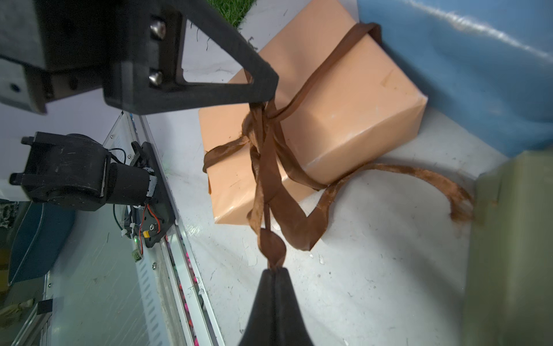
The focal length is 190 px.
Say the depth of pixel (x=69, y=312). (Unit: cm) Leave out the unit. 43
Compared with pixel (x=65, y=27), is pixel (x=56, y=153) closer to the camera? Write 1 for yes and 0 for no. 0
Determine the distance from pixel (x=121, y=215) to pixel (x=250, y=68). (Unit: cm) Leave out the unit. 45
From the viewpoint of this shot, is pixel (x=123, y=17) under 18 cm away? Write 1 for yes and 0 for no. 1
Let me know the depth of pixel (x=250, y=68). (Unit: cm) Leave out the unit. 11
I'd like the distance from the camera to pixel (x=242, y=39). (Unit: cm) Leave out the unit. 10
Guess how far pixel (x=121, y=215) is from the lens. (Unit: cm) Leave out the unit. 40
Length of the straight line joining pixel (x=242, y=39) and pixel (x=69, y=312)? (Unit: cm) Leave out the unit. 66
